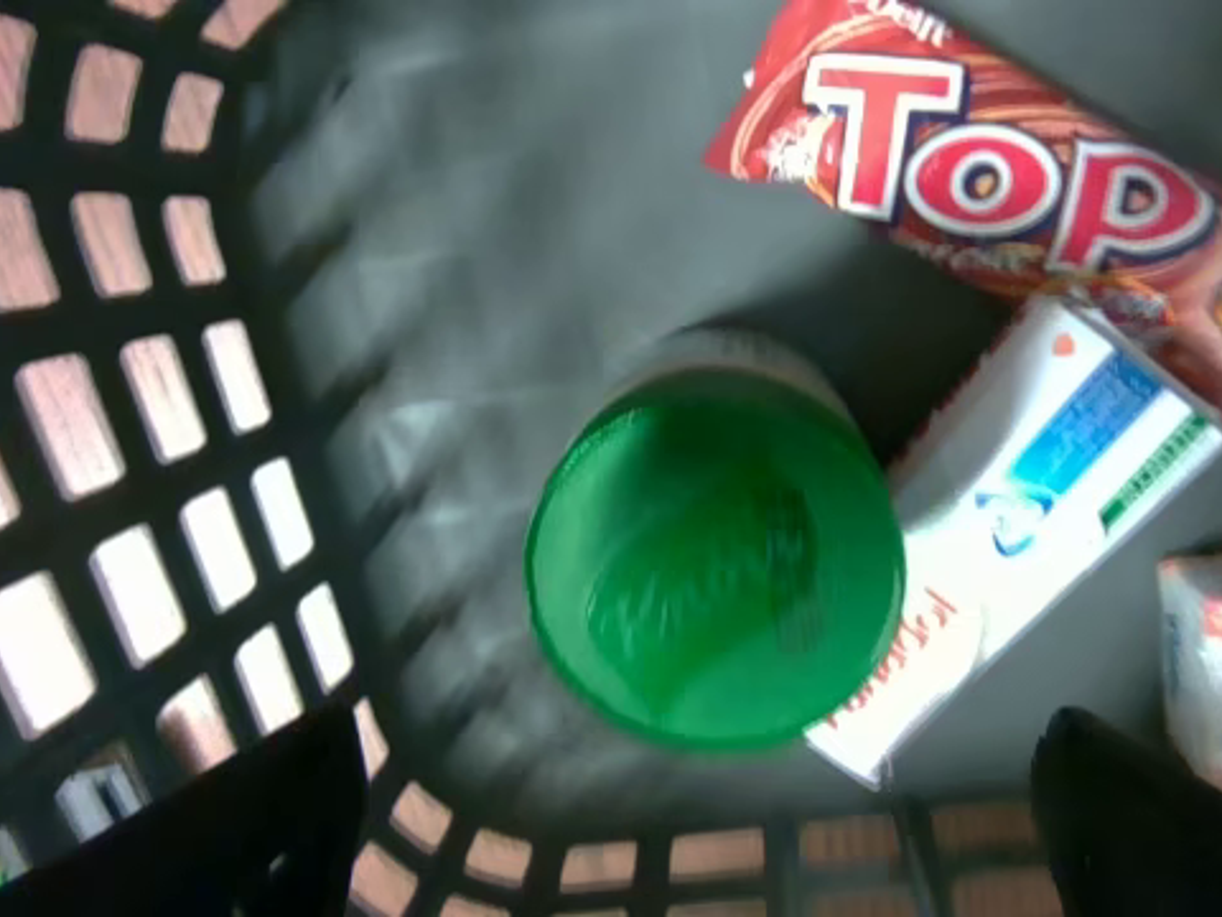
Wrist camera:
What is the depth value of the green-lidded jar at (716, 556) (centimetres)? 13.5 centimetres
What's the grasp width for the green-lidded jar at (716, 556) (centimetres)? 6.6 centimetres
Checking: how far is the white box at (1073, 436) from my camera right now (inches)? 7.2 inches
